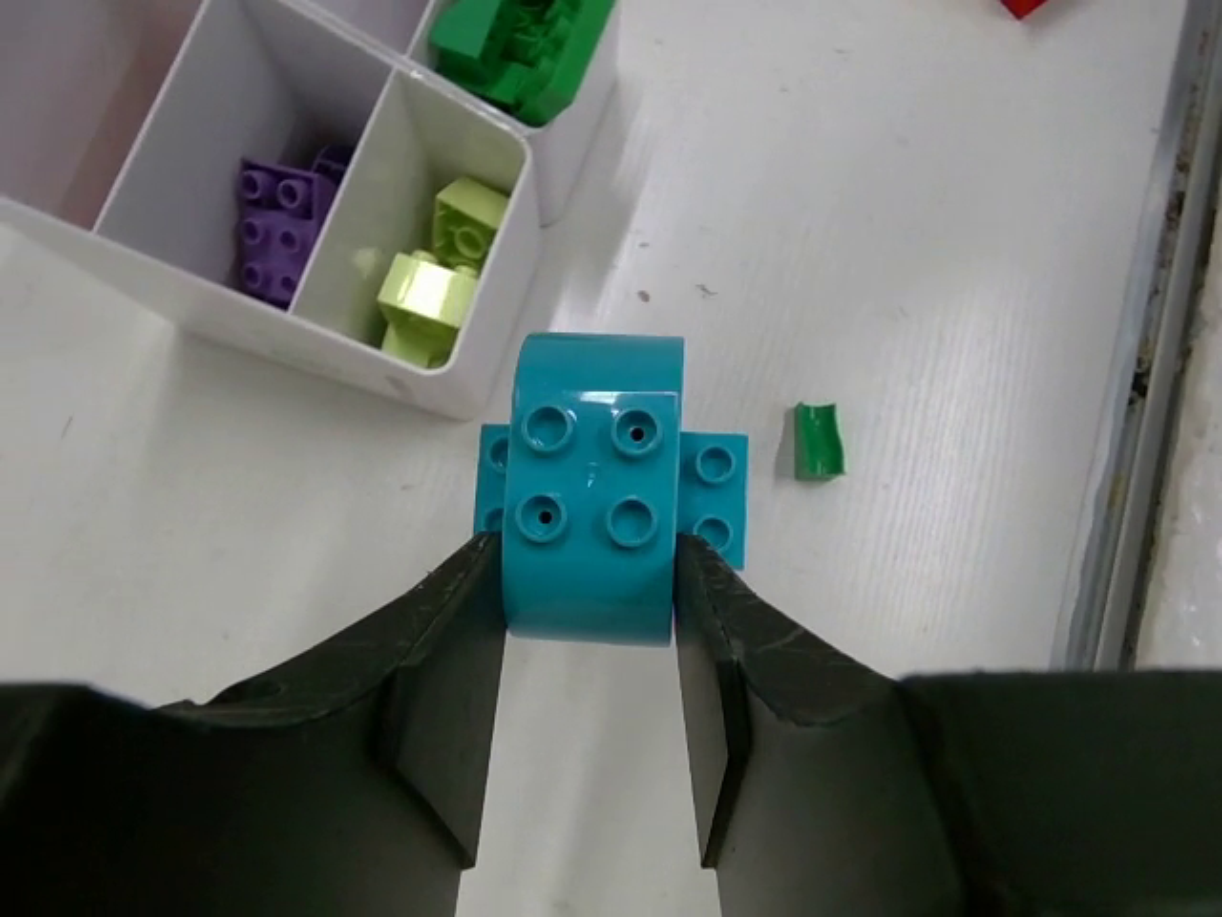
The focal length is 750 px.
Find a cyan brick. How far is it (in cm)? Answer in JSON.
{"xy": [596, 505], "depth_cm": 13.4}
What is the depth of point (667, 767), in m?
0.295
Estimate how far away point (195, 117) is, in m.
0.232
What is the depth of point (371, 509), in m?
0.311
